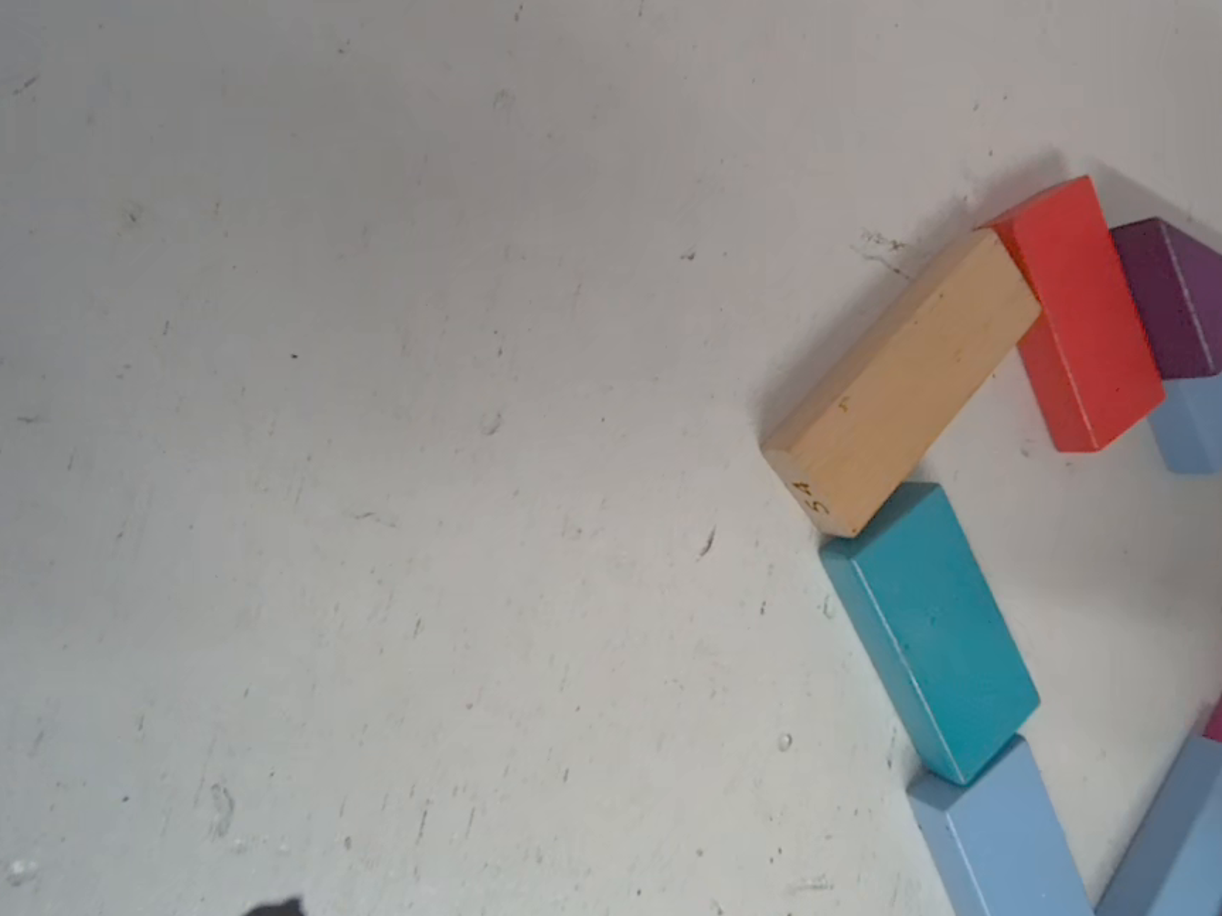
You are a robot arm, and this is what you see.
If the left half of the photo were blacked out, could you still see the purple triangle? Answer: yes
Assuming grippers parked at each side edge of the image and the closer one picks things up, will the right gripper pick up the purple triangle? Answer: yes
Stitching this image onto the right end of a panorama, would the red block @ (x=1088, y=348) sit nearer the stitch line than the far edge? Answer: no
